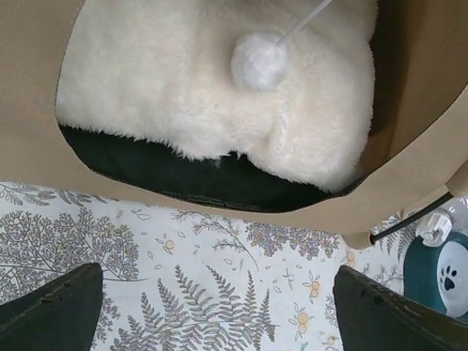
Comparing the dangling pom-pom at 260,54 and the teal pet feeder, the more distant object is the teal pet feeder.
